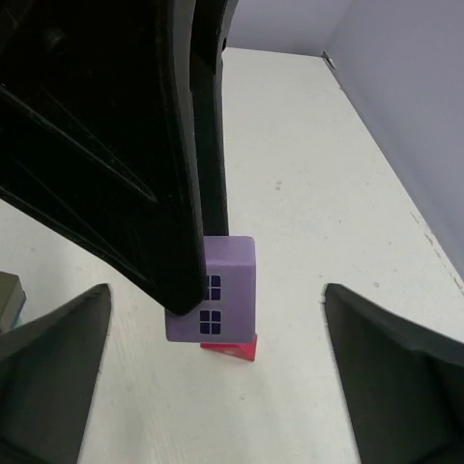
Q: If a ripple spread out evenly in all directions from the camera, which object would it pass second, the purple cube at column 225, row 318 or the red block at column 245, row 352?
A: the red block
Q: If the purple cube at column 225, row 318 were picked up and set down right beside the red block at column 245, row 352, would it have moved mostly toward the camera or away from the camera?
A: away from the camera
